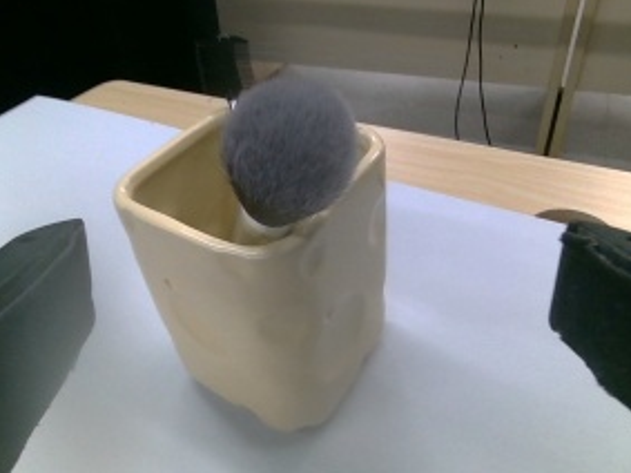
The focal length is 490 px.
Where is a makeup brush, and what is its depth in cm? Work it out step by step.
Position in the image: (290, 132)
Edges: (280, 76), (299, 220)
Size in the image = √((299 − 280)² + (220 − 76)²) = 145 px
Real size ≈ 3.4 cm
Distance = focal length × real size / size in the image = 490 × 3.4 / 145 = 11.5 cm
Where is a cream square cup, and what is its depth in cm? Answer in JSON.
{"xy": [270, 309], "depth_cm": 14.8}
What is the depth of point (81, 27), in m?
1.098
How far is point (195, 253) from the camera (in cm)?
14.9
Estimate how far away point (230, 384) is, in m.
0.198
